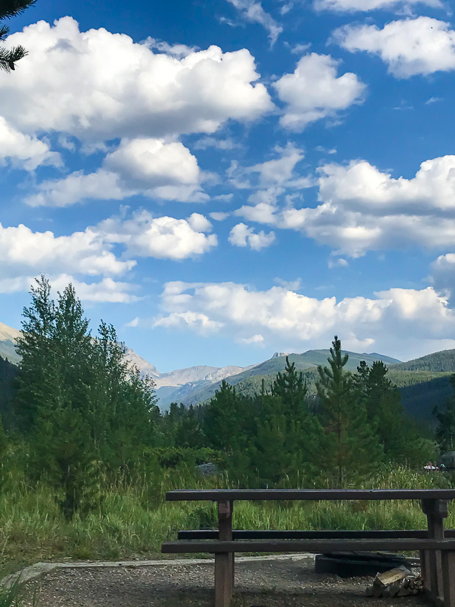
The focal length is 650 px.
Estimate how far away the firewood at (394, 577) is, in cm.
493.0
